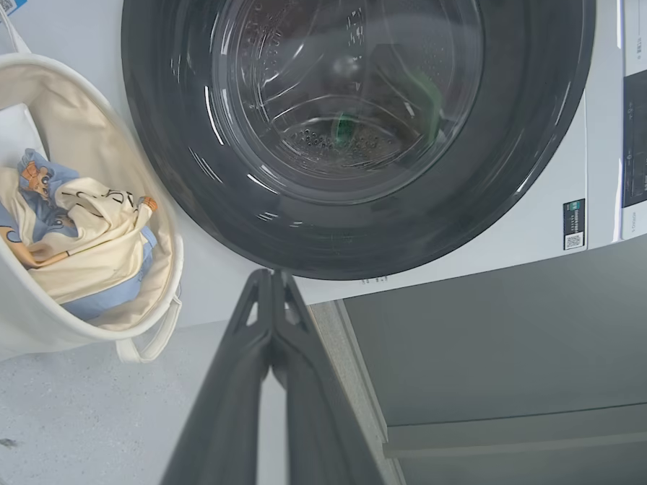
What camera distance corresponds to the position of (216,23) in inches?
15.91

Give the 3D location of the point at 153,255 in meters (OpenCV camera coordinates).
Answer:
(-0.242, 0.020, 0.479)

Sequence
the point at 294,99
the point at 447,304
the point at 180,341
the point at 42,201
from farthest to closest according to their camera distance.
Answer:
the point at 447,304 → the point at 180,341 → the point at 294,99 → the point at 42,201

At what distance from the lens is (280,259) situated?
1.623 ft

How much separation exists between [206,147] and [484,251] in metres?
0.402

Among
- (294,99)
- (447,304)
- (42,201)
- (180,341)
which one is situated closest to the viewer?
(42,201)

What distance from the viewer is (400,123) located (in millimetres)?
451

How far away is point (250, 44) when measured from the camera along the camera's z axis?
42.9cm

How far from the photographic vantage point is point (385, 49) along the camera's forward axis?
16.73 inches

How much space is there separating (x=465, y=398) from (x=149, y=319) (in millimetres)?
2213

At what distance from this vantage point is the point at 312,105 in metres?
0.466

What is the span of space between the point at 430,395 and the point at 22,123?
2301 mm

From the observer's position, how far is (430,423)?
7.574 feet

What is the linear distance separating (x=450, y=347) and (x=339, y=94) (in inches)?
70.58

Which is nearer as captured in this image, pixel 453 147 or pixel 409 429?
pixel 453 147

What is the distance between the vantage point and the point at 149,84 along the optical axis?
40.2 cm

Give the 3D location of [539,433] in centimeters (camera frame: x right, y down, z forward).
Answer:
(131.7, 117.2, 226.1)

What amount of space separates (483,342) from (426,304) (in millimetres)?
402

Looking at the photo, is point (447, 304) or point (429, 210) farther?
point (447, 304)

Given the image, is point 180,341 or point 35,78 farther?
point 180,341

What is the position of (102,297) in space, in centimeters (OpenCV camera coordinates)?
(-24.3, 6.2, 36.2)

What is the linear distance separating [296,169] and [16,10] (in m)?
0.421

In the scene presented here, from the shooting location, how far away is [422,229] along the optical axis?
0.463m
